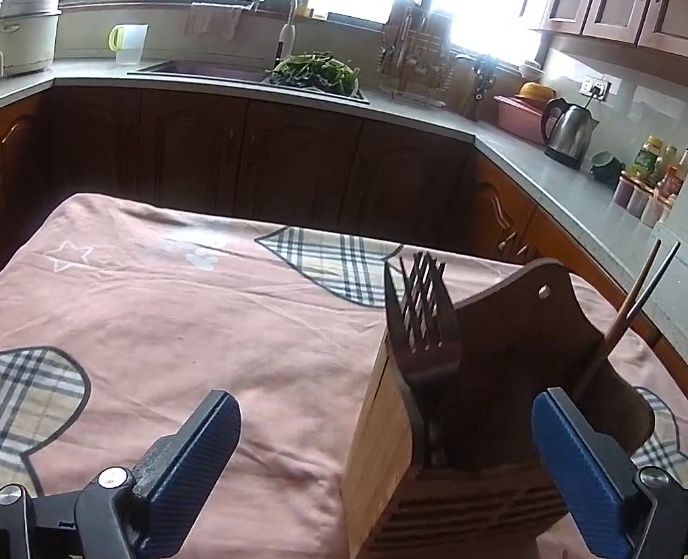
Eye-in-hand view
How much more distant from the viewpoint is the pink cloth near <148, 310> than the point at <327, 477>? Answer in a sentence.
Depth difference is 94 mm.
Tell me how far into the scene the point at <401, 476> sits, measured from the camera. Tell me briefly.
About 146 mm.
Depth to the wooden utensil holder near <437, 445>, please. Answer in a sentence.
It's about 159 mm away.
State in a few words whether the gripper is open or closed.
The gripper is open.
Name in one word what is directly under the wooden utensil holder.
Tablecloth
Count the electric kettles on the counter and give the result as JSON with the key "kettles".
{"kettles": 1}
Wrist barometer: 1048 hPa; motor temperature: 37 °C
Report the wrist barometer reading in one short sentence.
The wrist barometer reads 1048 hPa.
